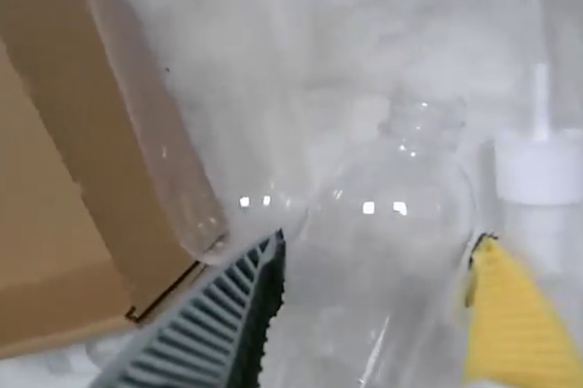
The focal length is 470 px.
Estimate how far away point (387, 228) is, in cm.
14.5
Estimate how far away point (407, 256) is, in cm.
14.6
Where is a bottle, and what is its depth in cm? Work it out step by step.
Pixel: (388, 230)
Opposite edges: (308, 223), (450, 281)
Size in the image = √((450 − 308)² + (281 − 223)²) = 153 px
Actual size ≈ 4.8 cm
Depth = focal length × actual size / size in the image = 470 × 4.8 / 153 = 14.7 cm
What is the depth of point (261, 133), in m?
0.145
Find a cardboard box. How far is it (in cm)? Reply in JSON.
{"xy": [100, 219], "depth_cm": 11.5}
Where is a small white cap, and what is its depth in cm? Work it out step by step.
Pixel: (547, 171)
Opposite edges: (543, 139), (544, 205)
Size in the image = √((544 − 543)² + (205 − 139)²) = 66 px
Actual size ≈ 1.6 cm
Depth = focal length × actual size / size in the image = 470 × 1.6 / 66 = 11.4 cm
